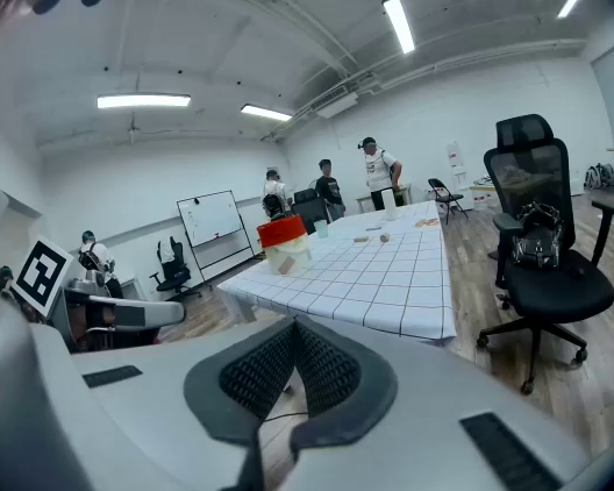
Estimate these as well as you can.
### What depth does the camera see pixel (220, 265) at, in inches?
About 135.6 in.

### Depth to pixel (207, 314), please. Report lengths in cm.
That's 206.0 cm.

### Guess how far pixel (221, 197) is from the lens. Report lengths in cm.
It's about 335.3 cm away.

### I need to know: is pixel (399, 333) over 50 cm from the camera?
No.

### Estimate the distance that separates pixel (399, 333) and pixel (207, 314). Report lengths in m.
They're about 2.426 m apart.

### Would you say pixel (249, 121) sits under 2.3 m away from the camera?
No.

